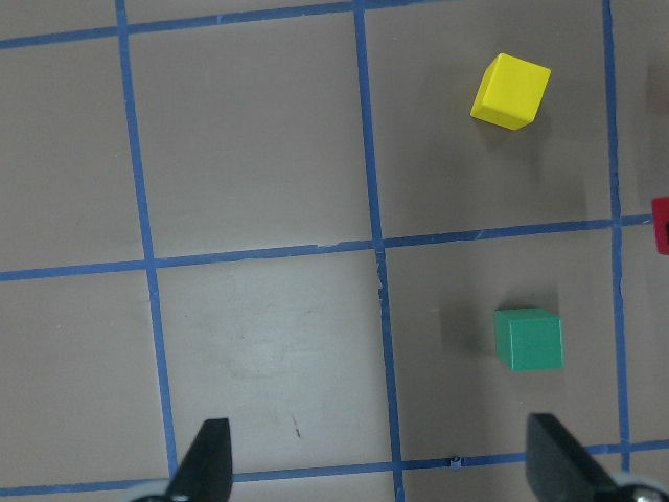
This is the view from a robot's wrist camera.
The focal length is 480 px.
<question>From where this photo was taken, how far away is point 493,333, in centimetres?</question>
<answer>about 50.1 cm</answer>
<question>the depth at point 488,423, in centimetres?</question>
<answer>about 50.9 cm</answer>
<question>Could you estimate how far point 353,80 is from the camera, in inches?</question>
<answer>about 19.1 in</answer>
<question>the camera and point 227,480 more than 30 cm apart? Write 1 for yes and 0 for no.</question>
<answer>0</answer>
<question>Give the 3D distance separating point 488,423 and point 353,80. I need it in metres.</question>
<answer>about 0.381 m</answer>
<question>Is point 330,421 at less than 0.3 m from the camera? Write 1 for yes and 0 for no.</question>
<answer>0</answer>
